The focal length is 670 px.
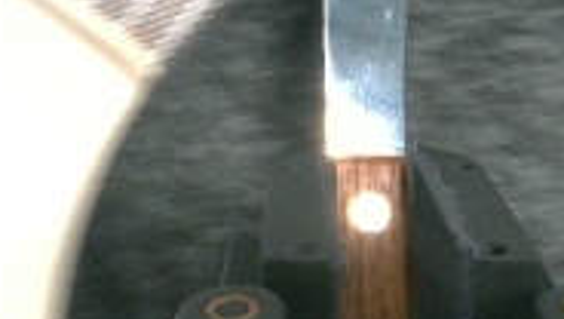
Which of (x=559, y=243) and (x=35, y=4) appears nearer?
(x=559, y=243)

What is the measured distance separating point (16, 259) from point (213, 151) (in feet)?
0.194

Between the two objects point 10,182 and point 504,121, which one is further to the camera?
point 10,182

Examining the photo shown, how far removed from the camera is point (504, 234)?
80 millimetres

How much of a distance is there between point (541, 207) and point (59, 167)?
0.374 ft

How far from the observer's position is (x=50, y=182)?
167 millimetres

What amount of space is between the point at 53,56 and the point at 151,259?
0.066 metres

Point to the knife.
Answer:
(366, 29)

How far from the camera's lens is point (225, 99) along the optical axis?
0.479 ft

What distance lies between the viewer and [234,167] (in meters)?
0.144

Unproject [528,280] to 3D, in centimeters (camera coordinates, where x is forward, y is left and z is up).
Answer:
(7.5, -2.8, -1.4)

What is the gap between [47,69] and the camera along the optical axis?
6.82 inches

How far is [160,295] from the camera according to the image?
0.457ft

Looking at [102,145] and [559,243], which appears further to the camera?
[102,145]

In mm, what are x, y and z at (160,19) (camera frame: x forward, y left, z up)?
(174, 31, 36)

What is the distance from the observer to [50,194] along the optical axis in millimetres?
166

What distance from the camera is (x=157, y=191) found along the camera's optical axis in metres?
0.143

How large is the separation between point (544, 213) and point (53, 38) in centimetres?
12.7
